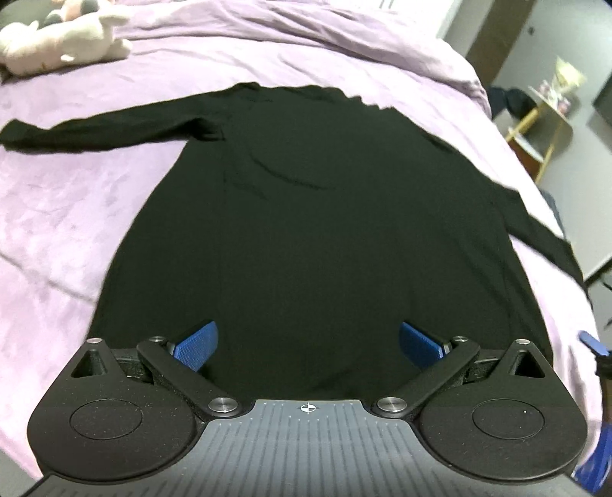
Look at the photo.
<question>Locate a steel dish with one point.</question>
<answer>I can't find the steel dish in this picture.</answer>
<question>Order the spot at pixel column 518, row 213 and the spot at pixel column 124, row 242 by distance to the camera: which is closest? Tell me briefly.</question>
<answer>Closer: the spot at pixel column 124, row 242</answer>
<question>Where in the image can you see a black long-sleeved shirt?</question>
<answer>column 324, row 228</answer>
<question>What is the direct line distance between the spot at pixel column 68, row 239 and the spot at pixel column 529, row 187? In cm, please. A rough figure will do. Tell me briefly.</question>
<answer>My estimate is 81 cm.</answer>
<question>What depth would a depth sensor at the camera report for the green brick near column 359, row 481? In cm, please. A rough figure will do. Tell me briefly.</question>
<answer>No green brick in view, so I can't say.</answer>
